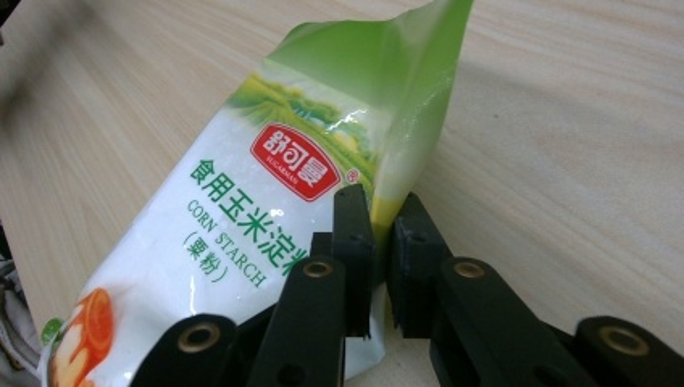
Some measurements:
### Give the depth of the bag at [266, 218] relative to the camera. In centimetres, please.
Approx. 12.5 cm.

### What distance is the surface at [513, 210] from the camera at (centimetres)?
Approx. 12.0 cm.

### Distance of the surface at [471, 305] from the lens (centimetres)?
Approx. 6.0 cm.

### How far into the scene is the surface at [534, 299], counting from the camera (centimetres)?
Approx. 11.1 cm.

